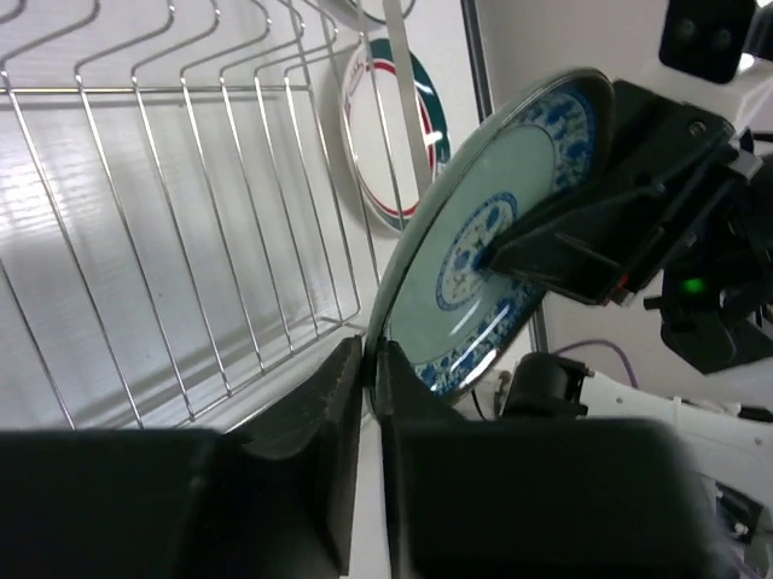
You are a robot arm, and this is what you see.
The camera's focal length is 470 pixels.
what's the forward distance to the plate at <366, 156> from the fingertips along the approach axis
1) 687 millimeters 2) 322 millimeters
2) 322 millimeters
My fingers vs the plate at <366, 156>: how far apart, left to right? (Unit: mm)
Left: 15 millimeters.
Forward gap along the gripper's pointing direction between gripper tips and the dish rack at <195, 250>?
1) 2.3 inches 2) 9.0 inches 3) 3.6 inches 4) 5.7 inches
4) 5.7 inches
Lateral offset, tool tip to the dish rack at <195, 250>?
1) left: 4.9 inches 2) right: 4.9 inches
1) left: 4.9 inches
